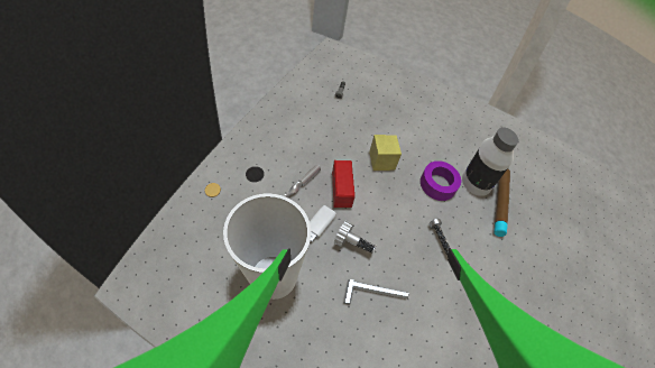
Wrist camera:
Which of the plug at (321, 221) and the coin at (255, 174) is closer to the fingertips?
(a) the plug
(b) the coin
a
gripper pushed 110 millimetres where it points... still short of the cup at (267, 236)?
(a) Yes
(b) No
a
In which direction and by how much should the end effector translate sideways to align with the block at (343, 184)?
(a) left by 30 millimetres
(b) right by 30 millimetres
a
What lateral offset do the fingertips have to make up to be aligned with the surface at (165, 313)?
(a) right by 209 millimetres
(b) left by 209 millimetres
b
